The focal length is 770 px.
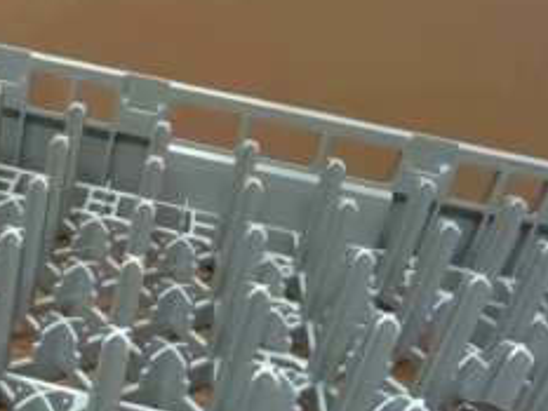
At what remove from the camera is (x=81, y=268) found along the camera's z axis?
1.332ft

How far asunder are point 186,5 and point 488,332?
0.965ft

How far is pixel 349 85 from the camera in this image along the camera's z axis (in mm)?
585

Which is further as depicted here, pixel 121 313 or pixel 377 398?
pixel 121 313

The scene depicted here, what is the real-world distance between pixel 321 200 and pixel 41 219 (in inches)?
7.24

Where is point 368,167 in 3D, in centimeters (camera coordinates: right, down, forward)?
(5.7, -2.5, 52.8)

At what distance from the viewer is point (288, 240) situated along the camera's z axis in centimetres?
51.8

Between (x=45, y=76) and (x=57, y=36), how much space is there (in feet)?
0.29

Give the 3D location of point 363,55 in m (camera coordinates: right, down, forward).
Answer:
(0.060, -0.109, 0.576)

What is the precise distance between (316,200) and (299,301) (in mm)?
68

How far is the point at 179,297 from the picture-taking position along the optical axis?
0.42 meters

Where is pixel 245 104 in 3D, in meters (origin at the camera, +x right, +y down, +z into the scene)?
(-0.019, -0.064, 0.493)

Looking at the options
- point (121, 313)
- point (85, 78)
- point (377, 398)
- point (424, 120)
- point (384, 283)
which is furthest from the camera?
point (424, 120)

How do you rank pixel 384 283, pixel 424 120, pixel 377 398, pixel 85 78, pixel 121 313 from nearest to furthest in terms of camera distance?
pixel 377 398 < pixel 121 313 < pixel 85 78 < pixel 384 283 < pixel 424 120

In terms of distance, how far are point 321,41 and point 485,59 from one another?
4.38 inches

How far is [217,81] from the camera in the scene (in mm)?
583

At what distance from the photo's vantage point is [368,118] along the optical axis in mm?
594

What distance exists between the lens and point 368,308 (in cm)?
42.7

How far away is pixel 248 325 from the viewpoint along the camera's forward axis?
324mm

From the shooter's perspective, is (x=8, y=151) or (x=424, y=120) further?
(x=424, y=120)

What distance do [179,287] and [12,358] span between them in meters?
0.10

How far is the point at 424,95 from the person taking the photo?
58.8 centimetres
